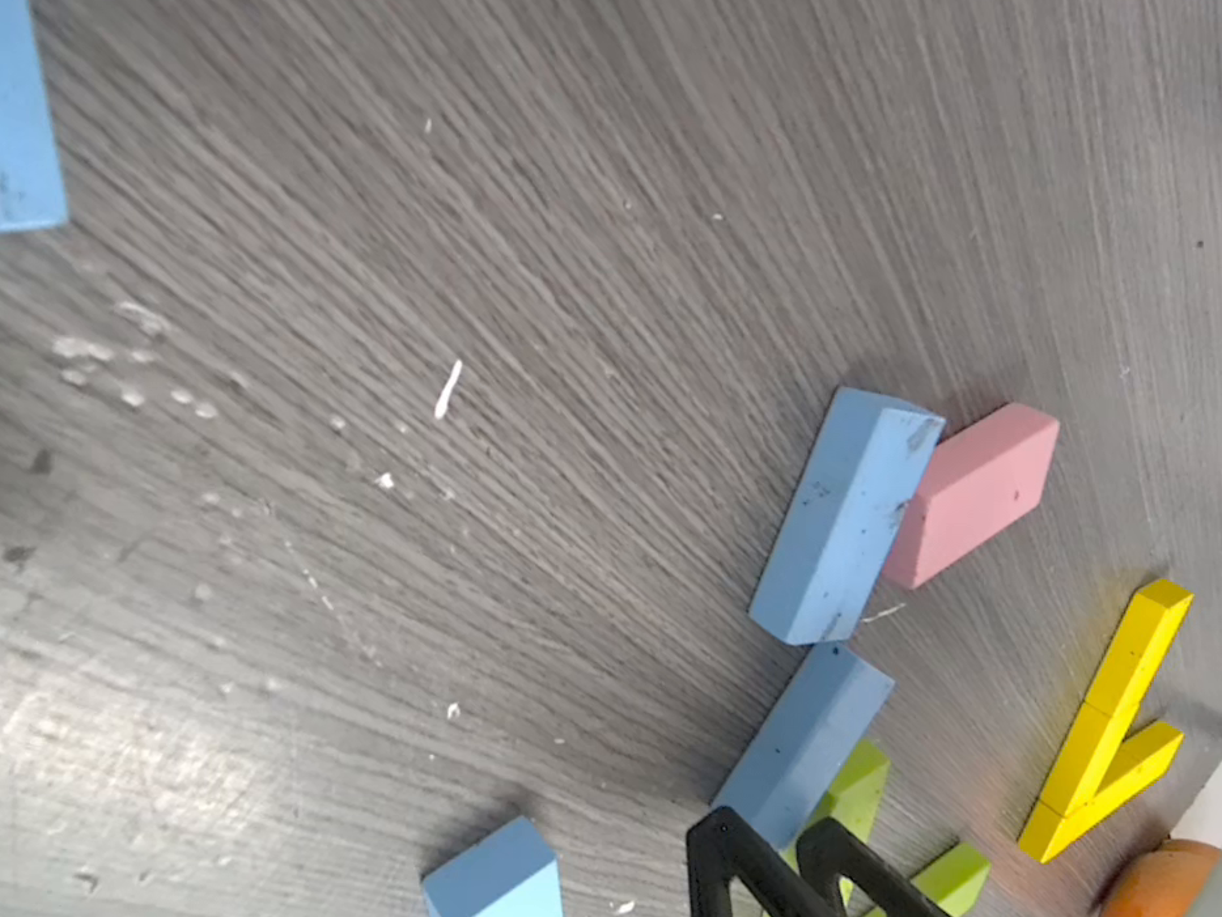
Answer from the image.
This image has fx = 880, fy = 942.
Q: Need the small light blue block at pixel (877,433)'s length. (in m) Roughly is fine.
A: about 0.06 meters
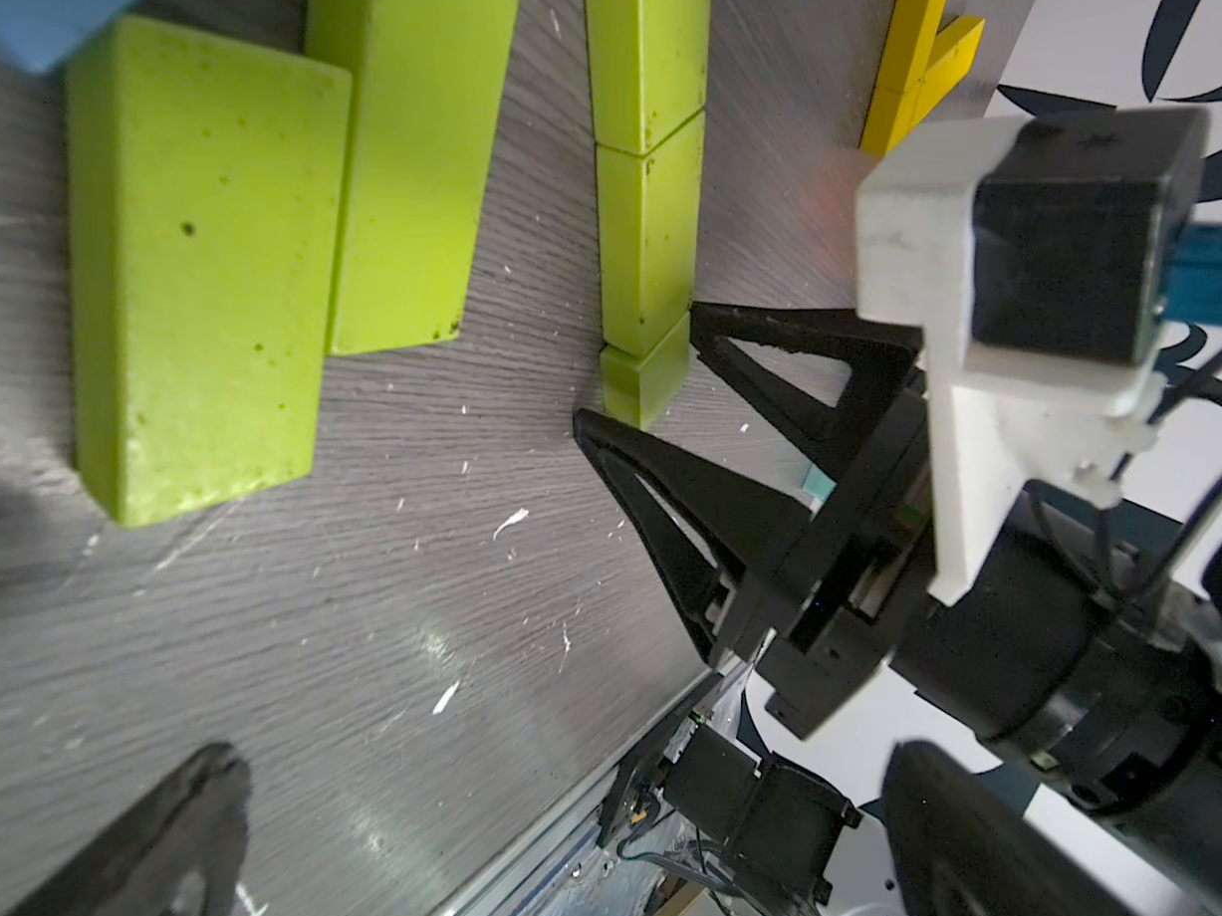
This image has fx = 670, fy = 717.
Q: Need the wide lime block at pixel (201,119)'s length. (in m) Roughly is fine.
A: about 0.06 meters
